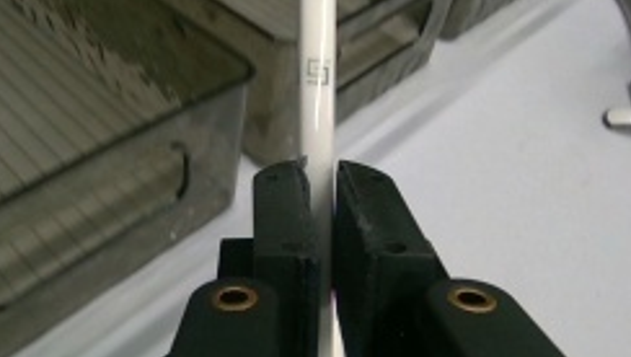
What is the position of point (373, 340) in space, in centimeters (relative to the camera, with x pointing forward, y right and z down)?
(8.1, 0.8, 2.3)

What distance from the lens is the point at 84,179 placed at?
0.557 feet

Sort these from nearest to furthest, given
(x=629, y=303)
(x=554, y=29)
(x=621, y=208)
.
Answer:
1. (x=629, y=303)
2. (x=621, y=208)
3. (x=554, y=29)

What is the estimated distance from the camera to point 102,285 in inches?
8.59

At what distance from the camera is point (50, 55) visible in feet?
1.01

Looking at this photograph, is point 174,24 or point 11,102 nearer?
point 174,24

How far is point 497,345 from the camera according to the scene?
0.211 ft

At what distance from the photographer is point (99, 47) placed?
0.28 meters

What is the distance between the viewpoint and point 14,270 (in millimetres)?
172

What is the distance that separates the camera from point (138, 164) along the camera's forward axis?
18.6 centimetres

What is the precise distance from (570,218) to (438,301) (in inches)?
9.89

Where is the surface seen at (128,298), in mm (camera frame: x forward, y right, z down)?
(224, -77, 49)

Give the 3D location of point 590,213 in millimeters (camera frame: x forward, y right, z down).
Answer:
(301, 141, 18)

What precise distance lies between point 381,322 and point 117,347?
16.2cm

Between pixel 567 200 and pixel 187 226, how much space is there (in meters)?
0.20

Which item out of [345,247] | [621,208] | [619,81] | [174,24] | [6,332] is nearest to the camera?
[345,247]

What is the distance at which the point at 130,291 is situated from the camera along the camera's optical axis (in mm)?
227

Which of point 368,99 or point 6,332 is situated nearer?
point 6,332

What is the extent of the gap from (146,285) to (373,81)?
0.16 m

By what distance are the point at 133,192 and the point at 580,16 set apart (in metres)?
0.38

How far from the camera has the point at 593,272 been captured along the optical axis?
27.6cm

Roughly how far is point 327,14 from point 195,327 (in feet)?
0.24

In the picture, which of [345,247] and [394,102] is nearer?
[345,247]
